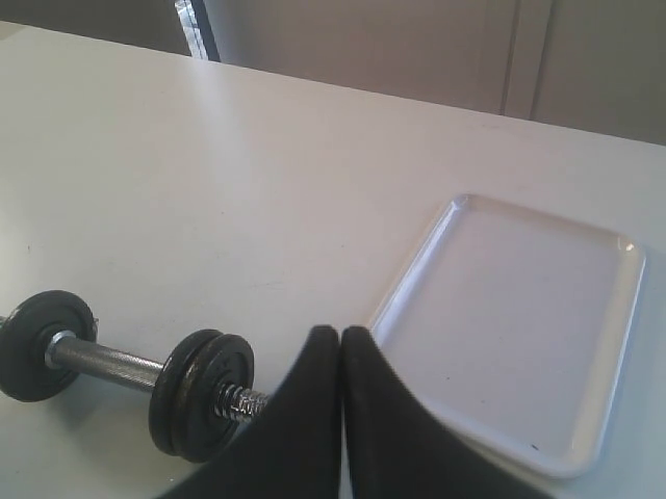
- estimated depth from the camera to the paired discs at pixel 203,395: 35.8cm.
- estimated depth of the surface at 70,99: 83.2cm.
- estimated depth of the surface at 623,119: 94.3cm.
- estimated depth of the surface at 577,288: 47.3cm.
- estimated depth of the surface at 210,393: 36.5cm.
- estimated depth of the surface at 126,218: 60.7cm.
